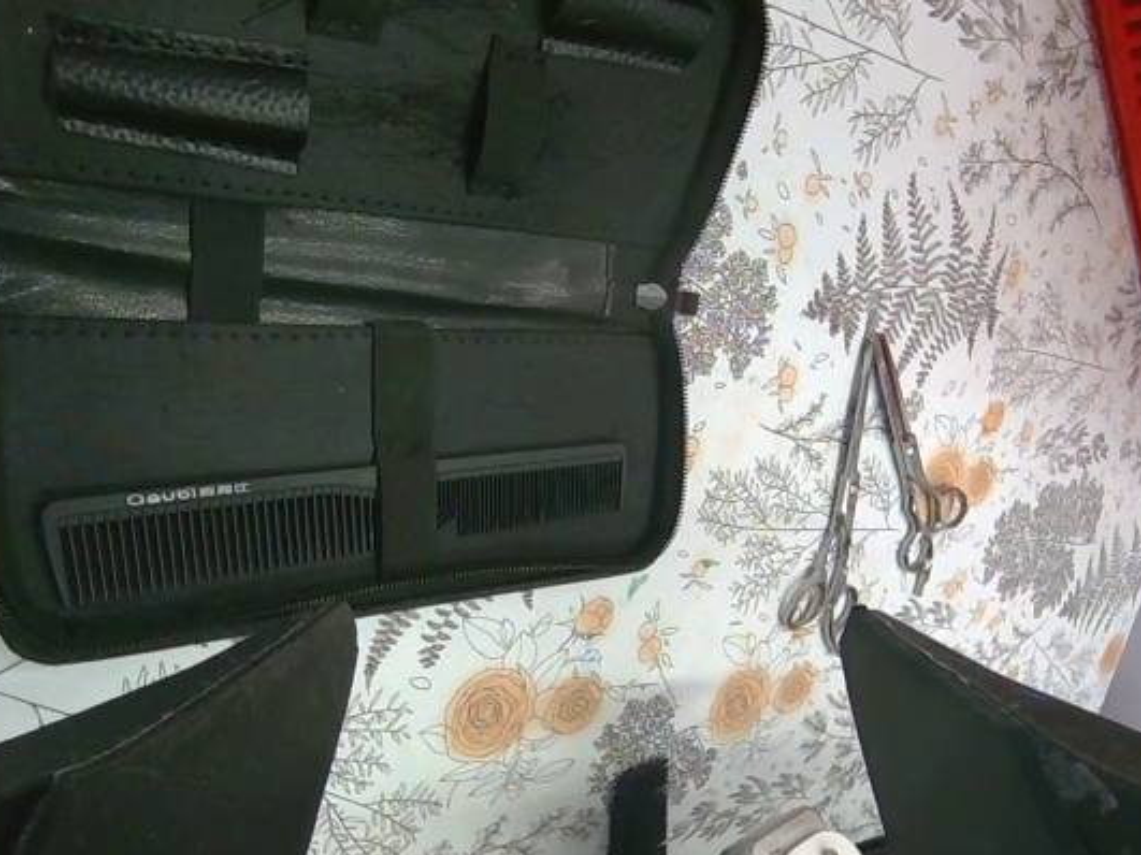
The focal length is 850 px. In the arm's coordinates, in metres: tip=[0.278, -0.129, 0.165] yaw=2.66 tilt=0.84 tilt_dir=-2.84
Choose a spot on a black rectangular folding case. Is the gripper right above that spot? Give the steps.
Black rectangular folding case: pixel (314, 273)
Where the gripper would land: (321, 470)
Offset right in the picture ≈ 0.003 m
Offset up in the picture ≈ 0.056 m
Picture right, in the arm's axes = (cos(yaw), sin(yaw)) = (cos(2.66), sin(2.66)) = (-0.886, 0.463)
Picture up, in the arm's axes = (-sin(yaw), cos(yaw)) = (-0.463, -0.886)
Move = offset right × picture right + offset up × picture up = 0.003 × (-0.886, 0.463) + 0.056 × (-0.463, -0.886) = (-0.029, -0.048) m
Goal = tip + move = (0.278, -0.129) + (-0.029, -0.048) = (0.249, -0.177) m
Distance to move = √((-0.029)² + (-0.048)²) = 0.056 m
Lined up (within 0.02 m)? 0.056 ≥ 0.02, so no
